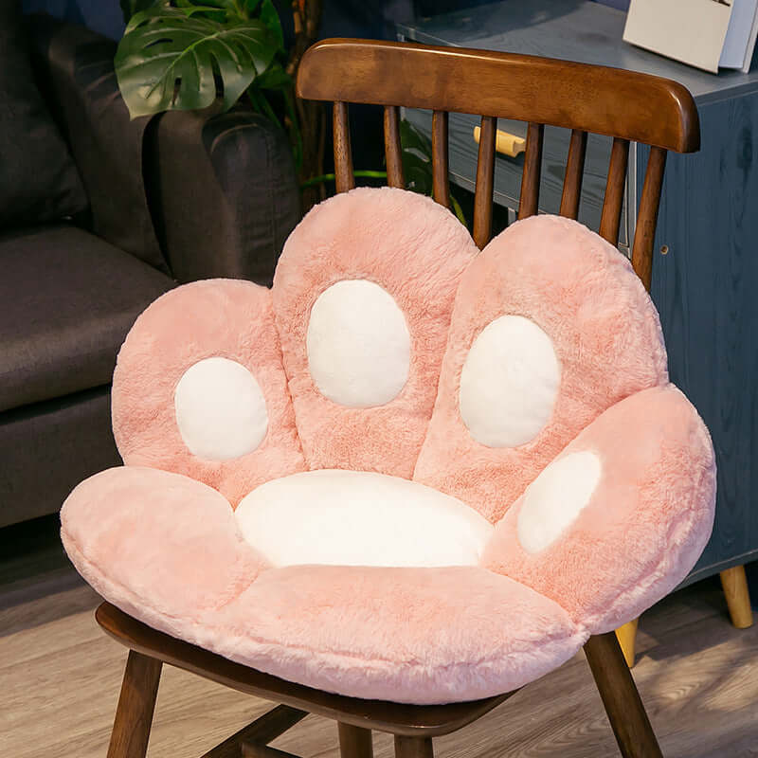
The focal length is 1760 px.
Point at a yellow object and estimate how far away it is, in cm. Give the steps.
Location: (504, 142)
Edges: (474, 133), (526, 148)
Size in the image = sqrt((526 - 474)^2 + (148 - 133)^2) = 54 px
Real size ≈ 7.1 cm
Depth = focal length * real size / size in the image = 1760 * 7.1 / 54 = 231.4 cm
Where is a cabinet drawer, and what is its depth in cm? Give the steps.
Location: (515, 167)
Edges: (404, 116), (627, 203)
Size in the image = sqrt((627 - 404)^2 + (203 - 116)^2) = 239 px
Real size ≈ 31.8 cm
Depth = focal length * real size / size in the image = 1760 * 31.8 / 239 = 234.2 cm
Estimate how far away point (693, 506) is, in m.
1.69
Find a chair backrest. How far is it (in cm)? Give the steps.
Location: (515, 101)
Edges: (299, 73), (694, 150)
Size in the image = sqrt((694 - 299)^2 + (150 - 73)^2) = 402 px
Real size ≈ 44.1 cm
Depth = focal length * real size / size in the image = 1760 * 44.1 / 402 = 193.1 cm
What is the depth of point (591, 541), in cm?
168.3
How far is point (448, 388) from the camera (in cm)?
193.1
